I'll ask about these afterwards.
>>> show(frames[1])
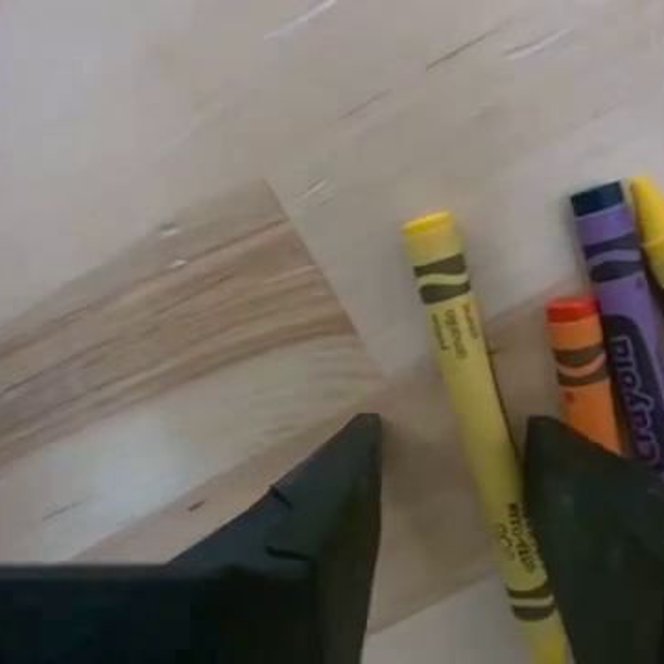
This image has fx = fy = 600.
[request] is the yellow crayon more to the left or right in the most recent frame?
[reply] right
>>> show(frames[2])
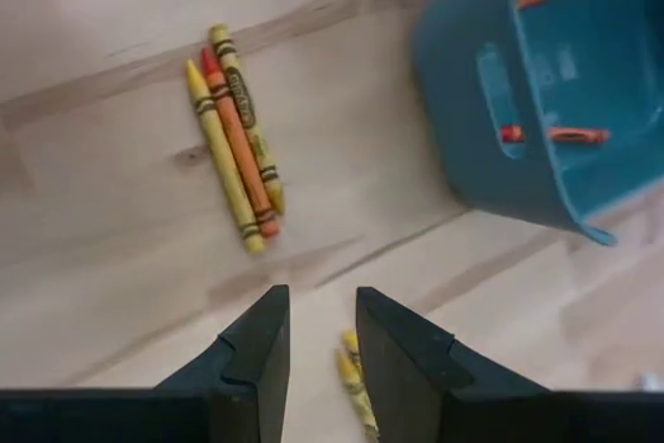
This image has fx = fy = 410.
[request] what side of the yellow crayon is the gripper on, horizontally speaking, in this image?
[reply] right
